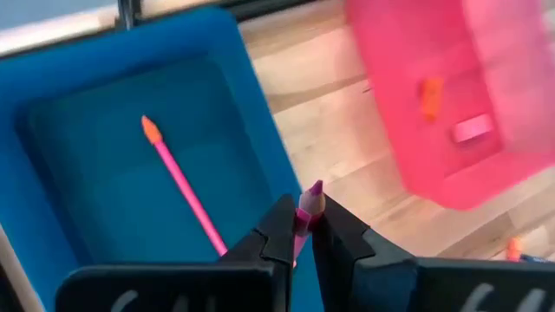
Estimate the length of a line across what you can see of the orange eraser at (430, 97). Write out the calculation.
Physical span ≈ 4.8 cm
Opposite edges: (428, 119), (433, 78)
Span in pixels = sqrt((433 - 428)^2 + (119 - 78)^2) = 41 px
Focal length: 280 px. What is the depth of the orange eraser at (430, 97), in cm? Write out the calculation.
Depth = focal length * physical span / span in pixels = 280 * 4.8 / 41 = 32.8 cm
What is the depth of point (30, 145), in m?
0.227
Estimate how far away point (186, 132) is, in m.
0.261
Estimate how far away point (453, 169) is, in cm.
34.1
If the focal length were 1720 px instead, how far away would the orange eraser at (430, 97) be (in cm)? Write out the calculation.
Depth = focal length * physical span / span in pixels = 1720 * 4.8 / 41 = 201.4 cm
